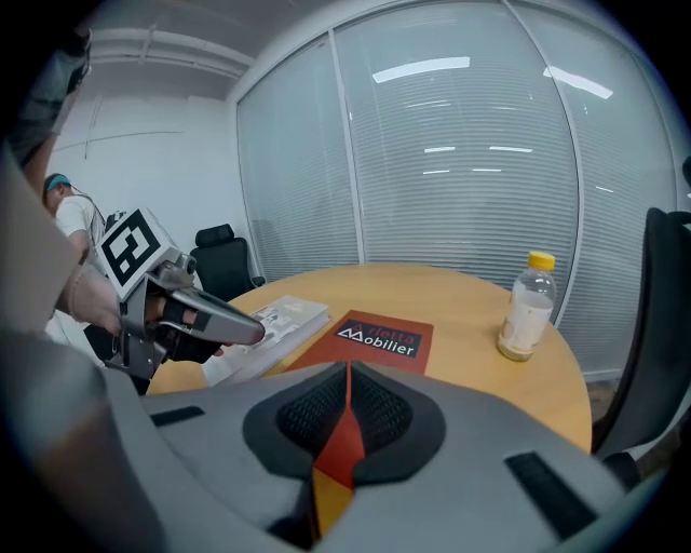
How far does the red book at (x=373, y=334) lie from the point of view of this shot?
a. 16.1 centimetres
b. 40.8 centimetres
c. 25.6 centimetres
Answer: c
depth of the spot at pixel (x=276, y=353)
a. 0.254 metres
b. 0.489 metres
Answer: a
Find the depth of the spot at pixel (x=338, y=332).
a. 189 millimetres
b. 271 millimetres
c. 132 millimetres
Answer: b
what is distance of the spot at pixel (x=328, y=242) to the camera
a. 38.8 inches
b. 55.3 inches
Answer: a
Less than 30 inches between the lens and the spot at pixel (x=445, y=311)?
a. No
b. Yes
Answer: b
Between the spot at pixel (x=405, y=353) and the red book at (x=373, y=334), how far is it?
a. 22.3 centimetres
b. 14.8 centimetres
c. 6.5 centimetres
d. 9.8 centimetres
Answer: c
